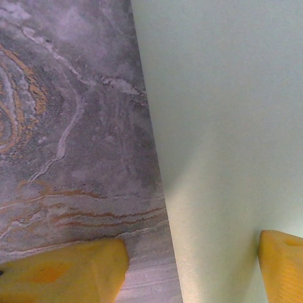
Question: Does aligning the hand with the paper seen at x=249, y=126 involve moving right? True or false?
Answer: true

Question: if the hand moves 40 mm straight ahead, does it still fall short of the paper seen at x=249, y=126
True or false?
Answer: false

